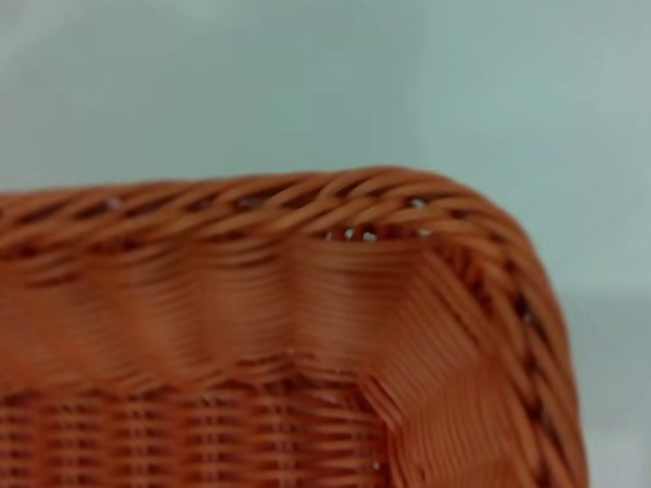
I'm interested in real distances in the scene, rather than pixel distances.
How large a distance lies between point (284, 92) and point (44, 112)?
9.8 cm

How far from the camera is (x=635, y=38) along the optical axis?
340 millimetres

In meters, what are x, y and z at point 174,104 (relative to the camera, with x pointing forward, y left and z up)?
(0.311, 0.062, 0.058)

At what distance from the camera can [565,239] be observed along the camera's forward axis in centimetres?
31.3

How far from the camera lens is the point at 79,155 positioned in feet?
0.999

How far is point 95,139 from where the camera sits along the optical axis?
30.6 centimetres

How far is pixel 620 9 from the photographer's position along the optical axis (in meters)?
0.341

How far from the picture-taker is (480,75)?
326 mm

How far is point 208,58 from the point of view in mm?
316

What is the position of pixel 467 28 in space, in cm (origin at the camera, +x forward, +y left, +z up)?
(33.1, -6.2, 9.4)

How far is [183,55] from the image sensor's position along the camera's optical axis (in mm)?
316

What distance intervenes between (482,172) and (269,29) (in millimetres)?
109

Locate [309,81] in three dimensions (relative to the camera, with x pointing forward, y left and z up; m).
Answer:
(0.318, 0.007, 0.069)

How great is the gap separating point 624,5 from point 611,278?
0.415ft

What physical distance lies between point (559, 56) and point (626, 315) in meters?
0.115

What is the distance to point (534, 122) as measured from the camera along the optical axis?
1.061 feet

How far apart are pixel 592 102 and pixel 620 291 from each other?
83 mm

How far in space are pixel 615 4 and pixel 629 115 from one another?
0.053 metres
